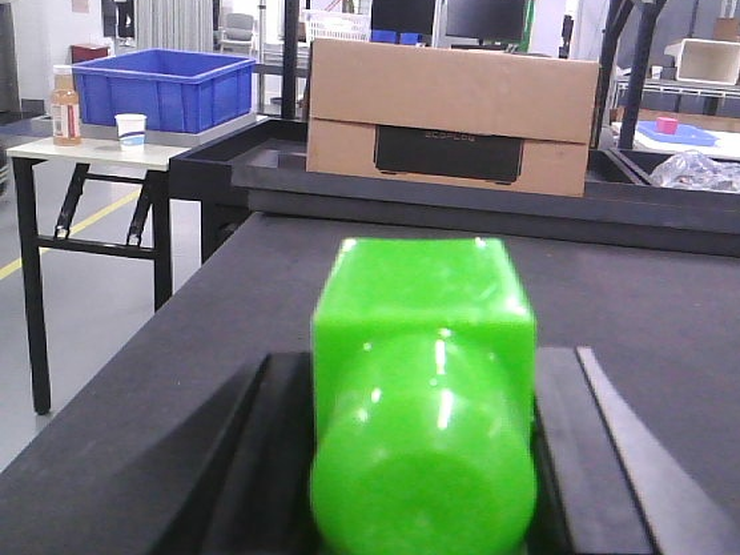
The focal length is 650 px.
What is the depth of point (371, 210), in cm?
104.6
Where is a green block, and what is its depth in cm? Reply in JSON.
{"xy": [423, 316], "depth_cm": 9.0}
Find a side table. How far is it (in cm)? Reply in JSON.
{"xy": [79, 155], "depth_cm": 144.8}
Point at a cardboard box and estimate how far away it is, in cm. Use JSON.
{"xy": [454, 103], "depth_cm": 102.0}
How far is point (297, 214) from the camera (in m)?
1.063
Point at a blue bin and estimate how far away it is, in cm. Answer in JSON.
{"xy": [160, 95], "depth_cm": 153.8}
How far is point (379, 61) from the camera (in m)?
1.011
